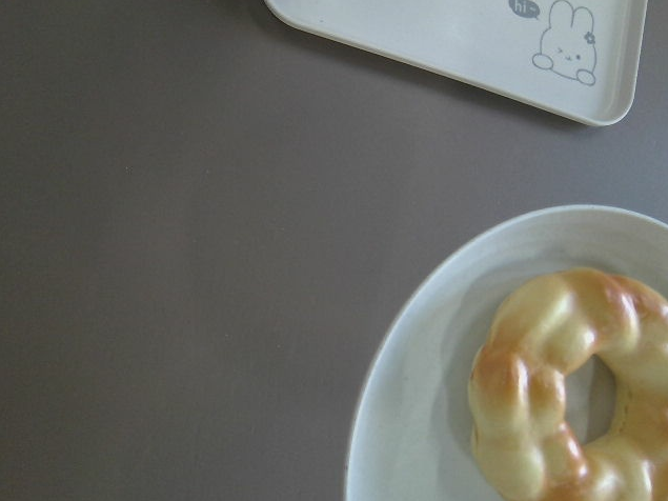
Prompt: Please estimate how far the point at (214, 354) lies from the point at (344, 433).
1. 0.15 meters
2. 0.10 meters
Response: 2

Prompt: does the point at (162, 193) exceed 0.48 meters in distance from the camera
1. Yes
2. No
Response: 2

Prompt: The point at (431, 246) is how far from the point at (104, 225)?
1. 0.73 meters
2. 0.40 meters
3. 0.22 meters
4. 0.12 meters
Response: 3

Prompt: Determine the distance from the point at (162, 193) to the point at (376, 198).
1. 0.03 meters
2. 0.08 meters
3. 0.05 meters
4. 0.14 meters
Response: 4

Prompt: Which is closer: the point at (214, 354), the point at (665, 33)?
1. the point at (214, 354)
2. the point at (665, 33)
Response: 1

